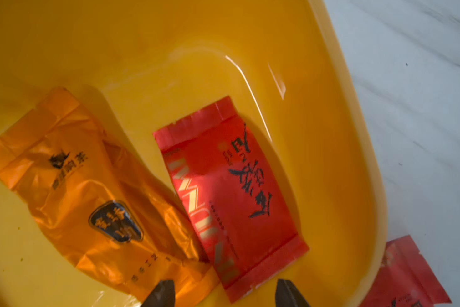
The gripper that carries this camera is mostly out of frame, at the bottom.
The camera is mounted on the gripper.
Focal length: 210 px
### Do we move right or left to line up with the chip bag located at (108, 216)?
left

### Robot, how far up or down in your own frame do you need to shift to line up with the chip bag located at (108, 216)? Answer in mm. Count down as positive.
-18

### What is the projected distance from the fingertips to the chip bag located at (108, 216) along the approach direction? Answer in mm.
27

